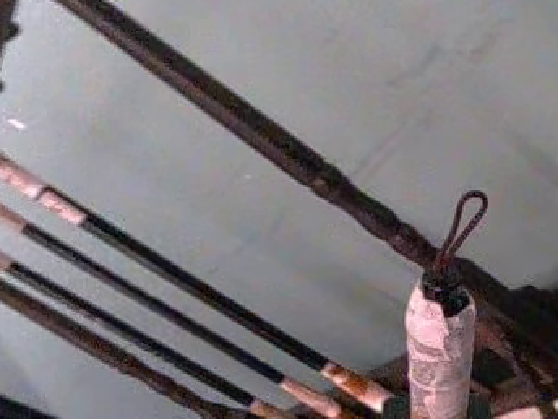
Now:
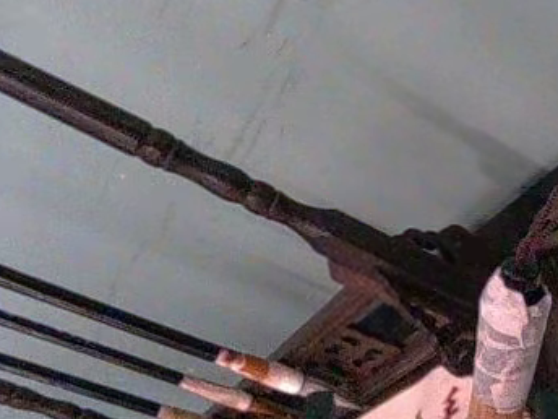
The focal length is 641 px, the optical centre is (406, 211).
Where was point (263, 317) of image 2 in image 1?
[342, 325]
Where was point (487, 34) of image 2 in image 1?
out of view
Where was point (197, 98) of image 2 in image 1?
[336, 121]
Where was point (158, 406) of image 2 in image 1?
[251, 398]
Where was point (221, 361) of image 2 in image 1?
[326, 372]
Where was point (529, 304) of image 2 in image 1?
moved
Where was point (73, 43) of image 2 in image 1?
[239, 55]
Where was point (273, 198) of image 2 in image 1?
[417, 242]
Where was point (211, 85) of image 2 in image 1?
[353, 112]
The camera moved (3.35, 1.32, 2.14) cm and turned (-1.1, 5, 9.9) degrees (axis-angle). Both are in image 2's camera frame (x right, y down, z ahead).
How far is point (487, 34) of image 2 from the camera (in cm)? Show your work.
Match in image 1: out of view, so can't triangulate
Depth by eye ≈ 32.5 cm
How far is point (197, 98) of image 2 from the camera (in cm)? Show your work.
Match in image 1: (336, 121)
Lens distortion: small
Without the rotation = (336, 121) rotated by (1.1, -5, -9.9) degrees = (263, 126)
Parallax in x = 263 − 197 = 66 px
Pixels from centre = 263 − 406 = -143 px
Depth = (focal length × move right − pixels from centre × move ahead) / parallax = (641 × 3.35 − (-143) × 2.14) / 66 = (2147.35 − (-306.02)) / 66 = 2453.37 / 66 = 37.2 cm
